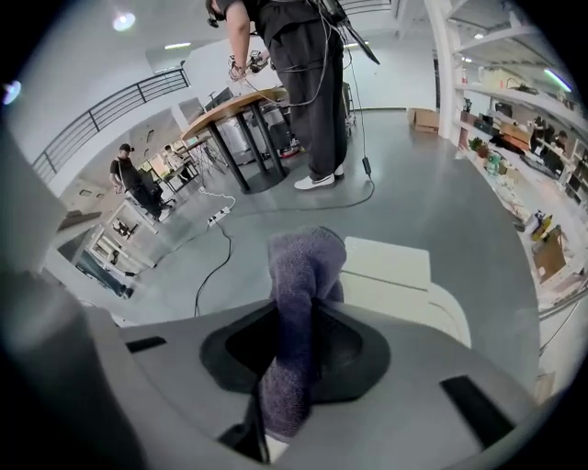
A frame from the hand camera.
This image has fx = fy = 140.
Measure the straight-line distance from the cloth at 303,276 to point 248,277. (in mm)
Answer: 645
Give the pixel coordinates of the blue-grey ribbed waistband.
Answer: No blue-grey ribbed waistband visible.
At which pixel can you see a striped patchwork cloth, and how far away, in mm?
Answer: Not visible.
